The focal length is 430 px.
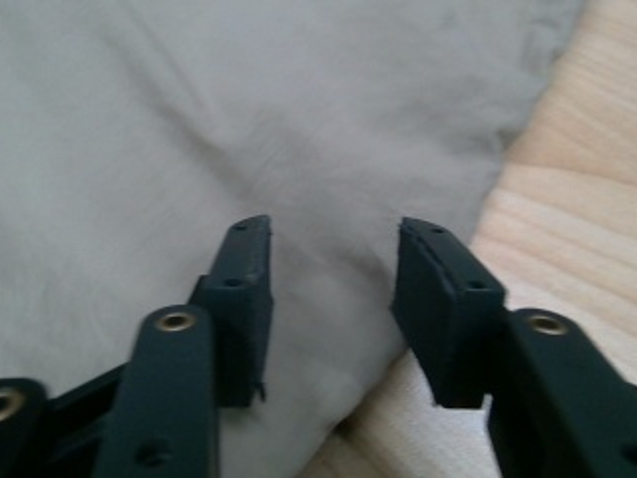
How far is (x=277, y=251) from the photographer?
0.331 ft

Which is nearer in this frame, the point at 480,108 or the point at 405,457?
the point at 405,457

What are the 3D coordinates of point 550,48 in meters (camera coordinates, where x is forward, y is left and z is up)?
(0.171, -0.090, 0.074)

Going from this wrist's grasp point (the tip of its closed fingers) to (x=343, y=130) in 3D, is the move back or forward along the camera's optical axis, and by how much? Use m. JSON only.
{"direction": "forward", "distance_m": 0.025}

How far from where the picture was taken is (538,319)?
7.0 cm

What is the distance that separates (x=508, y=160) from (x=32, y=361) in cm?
14.6

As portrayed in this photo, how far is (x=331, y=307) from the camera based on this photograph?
0.310 feet

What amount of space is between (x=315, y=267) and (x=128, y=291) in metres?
0.05

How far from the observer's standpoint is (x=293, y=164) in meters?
0.12

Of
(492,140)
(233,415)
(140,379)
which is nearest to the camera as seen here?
(140,379)

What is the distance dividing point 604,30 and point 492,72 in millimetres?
63

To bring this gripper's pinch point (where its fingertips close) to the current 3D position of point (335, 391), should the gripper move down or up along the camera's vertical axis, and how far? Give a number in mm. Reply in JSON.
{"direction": "down", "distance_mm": 25}

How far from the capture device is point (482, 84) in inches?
6.15

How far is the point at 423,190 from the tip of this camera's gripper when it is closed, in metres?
0.03

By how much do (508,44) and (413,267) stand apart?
0.13 m

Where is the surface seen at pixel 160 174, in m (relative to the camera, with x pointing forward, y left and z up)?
(0.130, 0.048, 0.020)

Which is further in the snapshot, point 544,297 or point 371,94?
point 371,94

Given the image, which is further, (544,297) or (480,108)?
(480,108)

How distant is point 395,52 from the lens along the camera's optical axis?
0.528 ft

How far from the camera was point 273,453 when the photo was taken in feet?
0.27

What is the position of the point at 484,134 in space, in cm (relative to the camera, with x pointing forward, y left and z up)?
(14.6, -5.5, 3.5)

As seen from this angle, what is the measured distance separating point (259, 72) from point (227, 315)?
10.8cm

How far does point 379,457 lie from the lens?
0.318 feet

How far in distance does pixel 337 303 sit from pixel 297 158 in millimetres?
46

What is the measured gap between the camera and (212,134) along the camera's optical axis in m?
0.14

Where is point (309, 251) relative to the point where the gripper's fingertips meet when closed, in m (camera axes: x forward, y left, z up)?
(-0.011, 0.006, 0.003)

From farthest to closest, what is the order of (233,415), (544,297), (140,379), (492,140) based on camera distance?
1. (492,140)
2. (544,297)
3. (233,415)
4. (140,379)
